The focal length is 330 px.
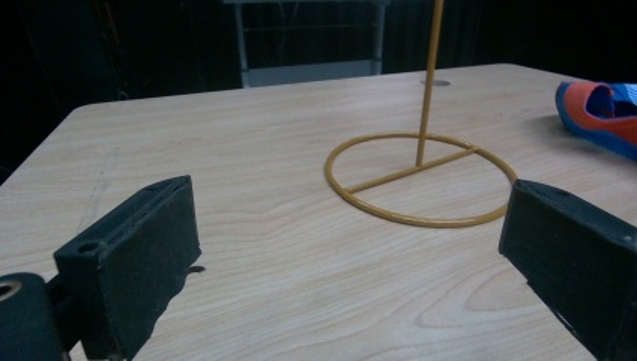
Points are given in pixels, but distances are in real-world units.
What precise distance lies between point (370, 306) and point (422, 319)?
0.084 feet

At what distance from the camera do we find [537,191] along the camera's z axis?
0.08 meters

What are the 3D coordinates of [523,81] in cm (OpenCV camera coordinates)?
(35.3, -17.0, 55.7)

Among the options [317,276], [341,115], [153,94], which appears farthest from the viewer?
[153,94]

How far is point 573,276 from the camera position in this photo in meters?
0.07

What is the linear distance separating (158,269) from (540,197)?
9.3cm

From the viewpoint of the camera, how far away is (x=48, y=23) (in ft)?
3.40

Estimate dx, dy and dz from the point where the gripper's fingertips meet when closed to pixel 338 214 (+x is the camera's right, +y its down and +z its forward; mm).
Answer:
(5, 16, 119)

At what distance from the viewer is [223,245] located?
0.674ft

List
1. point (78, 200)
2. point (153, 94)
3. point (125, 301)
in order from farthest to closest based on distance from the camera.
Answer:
point (153, 94)
point (78, 200)
point (125, 301)

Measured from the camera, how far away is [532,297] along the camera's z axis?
6.59 inches

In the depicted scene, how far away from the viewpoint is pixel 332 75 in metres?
1.86

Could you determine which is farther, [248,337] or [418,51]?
[418,51]

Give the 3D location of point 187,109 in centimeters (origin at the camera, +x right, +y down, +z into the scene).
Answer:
(-18.4, -10.0, 45.4)

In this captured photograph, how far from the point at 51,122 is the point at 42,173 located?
1.15 metres

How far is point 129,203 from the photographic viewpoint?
0.249 ft

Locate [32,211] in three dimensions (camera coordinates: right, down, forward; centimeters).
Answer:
(-21.4, 2.3, 24.1)

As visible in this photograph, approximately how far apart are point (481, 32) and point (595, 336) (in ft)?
5.50

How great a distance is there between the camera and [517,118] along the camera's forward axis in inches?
15.81

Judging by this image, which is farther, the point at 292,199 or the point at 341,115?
the point at 341,115

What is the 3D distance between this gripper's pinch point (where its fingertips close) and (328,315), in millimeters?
75

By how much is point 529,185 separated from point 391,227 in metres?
0.14

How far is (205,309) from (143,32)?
1.85 meters

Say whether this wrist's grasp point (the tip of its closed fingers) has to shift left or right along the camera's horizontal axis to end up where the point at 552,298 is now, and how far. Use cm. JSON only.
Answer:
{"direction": "right", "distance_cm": 4.5}

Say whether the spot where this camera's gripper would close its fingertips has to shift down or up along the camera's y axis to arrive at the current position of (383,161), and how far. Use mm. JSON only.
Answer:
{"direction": "up", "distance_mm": 25}

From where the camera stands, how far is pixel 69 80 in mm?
1139

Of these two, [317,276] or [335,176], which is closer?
[317,276]
